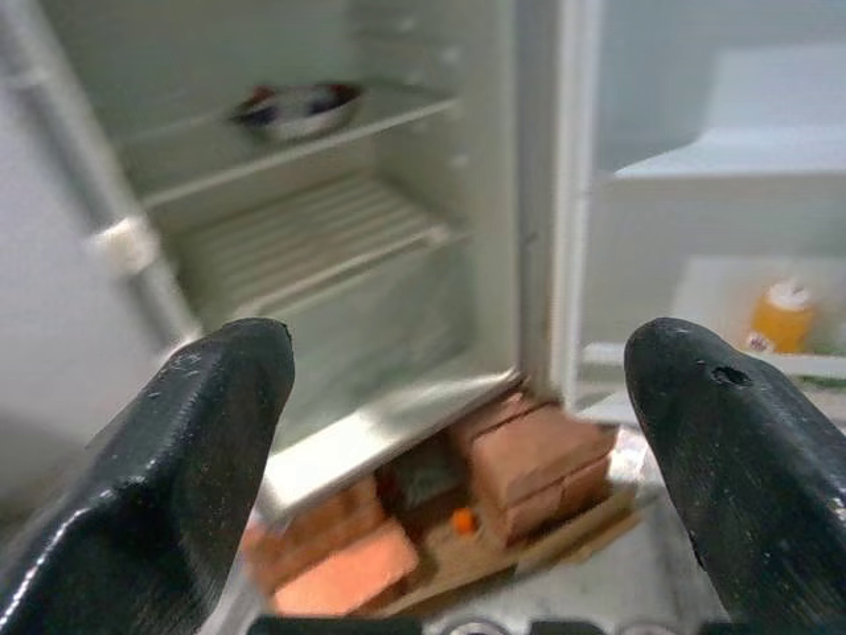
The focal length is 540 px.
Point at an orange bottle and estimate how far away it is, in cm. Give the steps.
Position in the image: (785, 311)
Opposite edges: (771, 351), (795, 280)
Span in the image = sqrt((795 - 771)**2 + (351 - 280)**2) = 75 px
Actual span ~ 8.4 cm
Distance = focal length * actual span / span in the image = 540 * 8.4 / 75 = 60.5 cm
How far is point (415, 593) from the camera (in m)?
0.809
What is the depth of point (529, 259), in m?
0.705
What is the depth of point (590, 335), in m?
0.657
